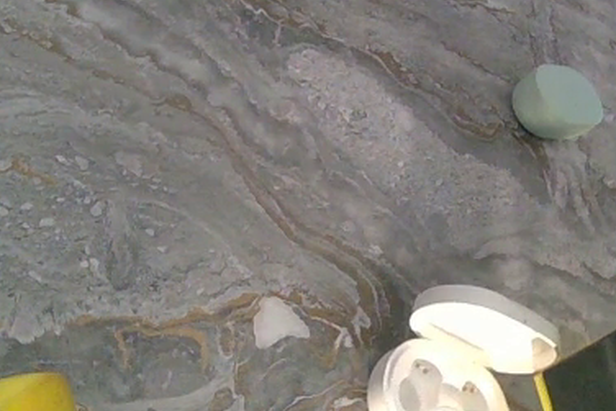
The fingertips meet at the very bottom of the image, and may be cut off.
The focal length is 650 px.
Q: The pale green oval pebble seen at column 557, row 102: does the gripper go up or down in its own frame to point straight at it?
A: Down.
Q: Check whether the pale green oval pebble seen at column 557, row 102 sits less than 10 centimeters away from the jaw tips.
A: No.
